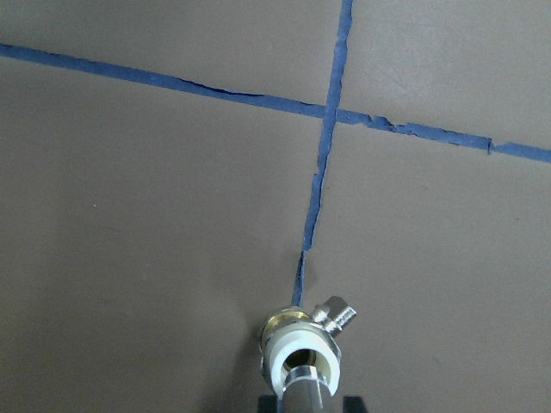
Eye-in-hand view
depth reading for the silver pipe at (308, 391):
16 centimetres
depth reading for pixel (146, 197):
29 centimetres
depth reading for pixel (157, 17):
30 centimetres
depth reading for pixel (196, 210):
29 centimetres
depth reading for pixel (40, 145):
29 centimetres
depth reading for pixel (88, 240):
29 centimetres
